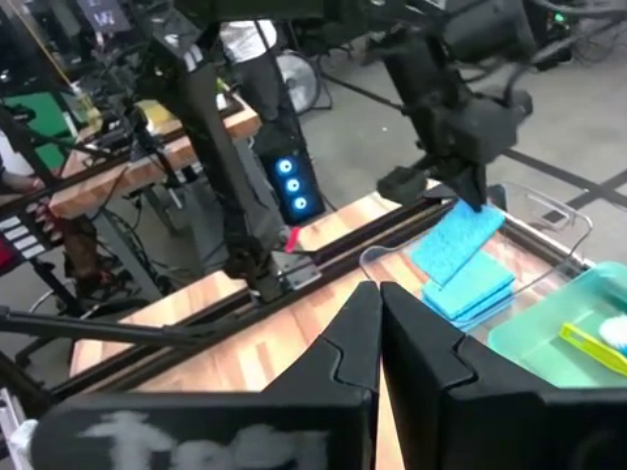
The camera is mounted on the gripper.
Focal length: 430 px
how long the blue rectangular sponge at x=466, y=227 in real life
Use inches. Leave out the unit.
4.5
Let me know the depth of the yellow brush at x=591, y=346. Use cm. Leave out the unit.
46.8
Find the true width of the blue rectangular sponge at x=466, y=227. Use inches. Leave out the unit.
2.3
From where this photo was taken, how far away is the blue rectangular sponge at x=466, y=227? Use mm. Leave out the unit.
519
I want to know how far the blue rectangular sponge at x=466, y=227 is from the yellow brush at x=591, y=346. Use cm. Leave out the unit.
18.9
